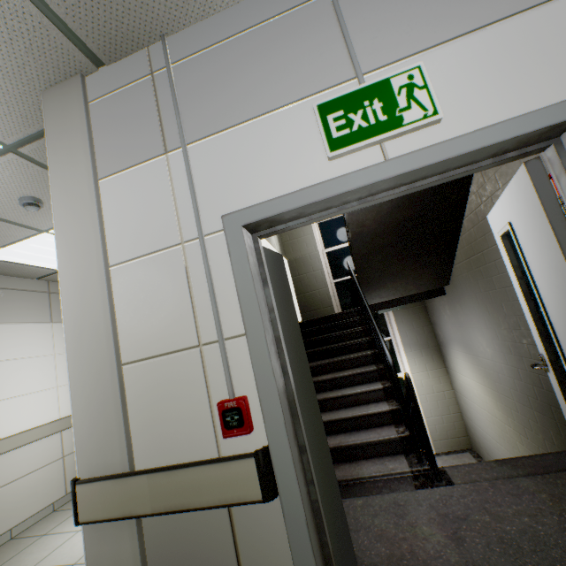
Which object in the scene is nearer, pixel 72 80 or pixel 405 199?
pixel 72 80

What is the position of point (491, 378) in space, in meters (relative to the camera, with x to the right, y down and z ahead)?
(3.19, 1.46, 4.34)

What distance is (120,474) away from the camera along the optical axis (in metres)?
1.25

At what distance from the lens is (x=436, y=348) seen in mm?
6625

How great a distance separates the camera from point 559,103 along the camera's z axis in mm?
1069

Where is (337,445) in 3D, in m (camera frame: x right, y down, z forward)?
(0.56, 1.68, 2.94)

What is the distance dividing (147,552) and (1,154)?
8.86 ft

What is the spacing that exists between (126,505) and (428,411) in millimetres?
6924

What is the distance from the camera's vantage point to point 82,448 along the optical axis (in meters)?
1.33

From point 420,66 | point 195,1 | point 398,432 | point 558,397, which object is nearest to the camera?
point 420,66

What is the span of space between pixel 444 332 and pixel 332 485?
5393mm

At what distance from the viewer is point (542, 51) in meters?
1.12

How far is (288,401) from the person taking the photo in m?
1.29

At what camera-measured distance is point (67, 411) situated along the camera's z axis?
14.3ft

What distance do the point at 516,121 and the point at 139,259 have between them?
1.74 m

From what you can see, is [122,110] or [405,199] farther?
[405,199]

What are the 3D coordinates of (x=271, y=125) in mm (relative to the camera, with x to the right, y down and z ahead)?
(-57, -754, 1352)

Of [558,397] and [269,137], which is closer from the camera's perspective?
[269,137]

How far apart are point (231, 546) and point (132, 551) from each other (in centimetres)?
45

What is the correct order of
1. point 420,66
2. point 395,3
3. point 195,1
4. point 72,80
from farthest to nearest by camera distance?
1. point 72,80
2. point 195,1
3. point 395,3
4. point 420,66

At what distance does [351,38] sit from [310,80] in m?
0.26

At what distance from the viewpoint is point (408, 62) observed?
1238mm

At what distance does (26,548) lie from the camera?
10.0 ft
